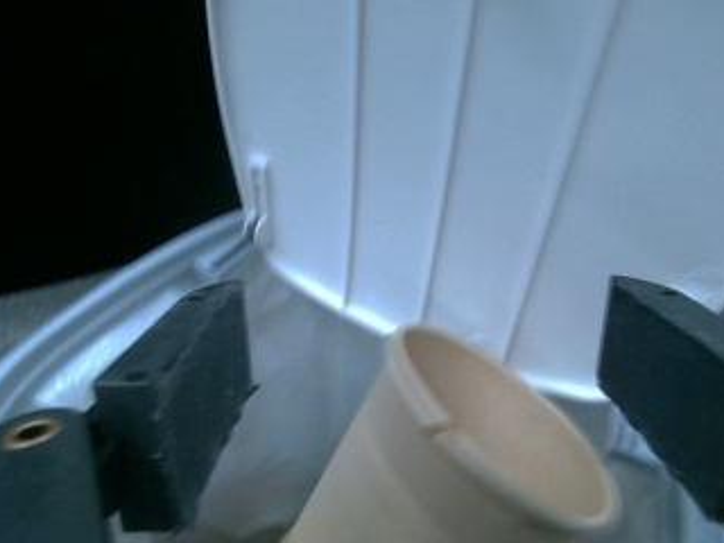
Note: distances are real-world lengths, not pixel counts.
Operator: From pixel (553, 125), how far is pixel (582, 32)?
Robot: approx. 2.3 cm
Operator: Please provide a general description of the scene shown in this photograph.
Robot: Two dark gripper fingers extend into the view on either side of a pale, cream-coloured cup-like object. Behind it is a large white panel beside a curved, light-coloured rim. The upper left of the view is very dark, and the image is somewhat blurred.
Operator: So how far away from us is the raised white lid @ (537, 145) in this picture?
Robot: approx. 13.2 cm
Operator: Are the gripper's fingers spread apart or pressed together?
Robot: The gripper's fingers are spread apart.
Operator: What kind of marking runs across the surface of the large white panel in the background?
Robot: Straight, roughly parallel ridges or grooves
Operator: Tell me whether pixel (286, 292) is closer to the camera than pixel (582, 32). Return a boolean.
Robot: false
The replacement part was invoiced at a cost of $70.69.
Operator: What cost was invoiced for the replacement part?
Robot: The replacement part was invoiced at $70.69.
